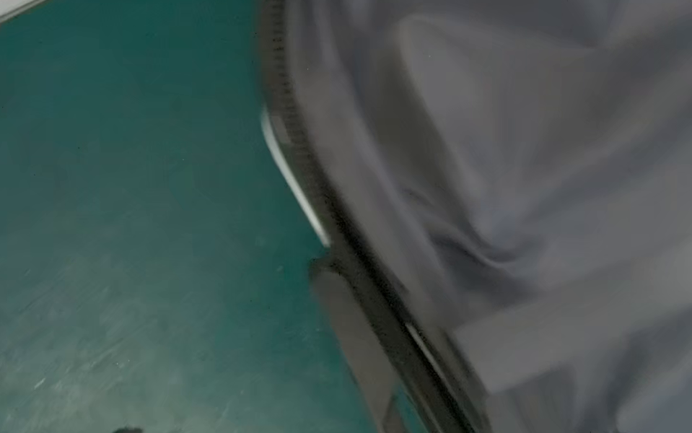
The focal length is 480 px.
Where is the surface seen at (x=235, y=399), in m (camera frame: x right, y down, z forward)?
(-0.059, 0.093, 0.273)

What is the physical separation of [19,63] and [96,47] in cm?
3.9

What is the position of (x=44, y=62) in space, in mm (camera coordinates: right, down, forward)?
(-164, -79, 271)

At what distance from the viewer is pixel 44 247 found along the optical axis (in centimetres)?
26.4

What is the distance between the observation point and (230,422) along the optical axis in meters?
0.272

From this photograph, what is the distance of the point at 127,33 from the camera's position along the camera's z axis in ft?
0.914

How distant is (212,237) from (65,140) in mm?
92

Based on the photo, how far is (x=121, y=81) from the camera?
27.6 centimetres

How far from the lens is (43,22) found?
273 millimetres

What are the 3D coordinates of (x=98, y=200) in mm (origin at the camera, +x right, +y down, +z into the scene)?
(-133, -8, 270)

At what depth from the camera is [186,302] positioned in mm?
272

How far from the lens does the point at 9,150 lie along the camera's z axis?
0.870 ft

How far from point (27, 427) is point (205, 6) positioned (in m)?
0.231

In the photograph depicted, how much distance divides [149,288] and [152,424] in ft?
0.219

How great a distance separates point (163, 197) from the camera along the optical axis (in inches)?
10.81

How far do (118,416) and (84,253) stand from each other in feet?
0.269

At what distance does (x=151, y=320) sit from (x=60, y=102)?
0.122m

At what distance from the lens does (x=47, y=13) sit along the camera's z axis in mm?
273
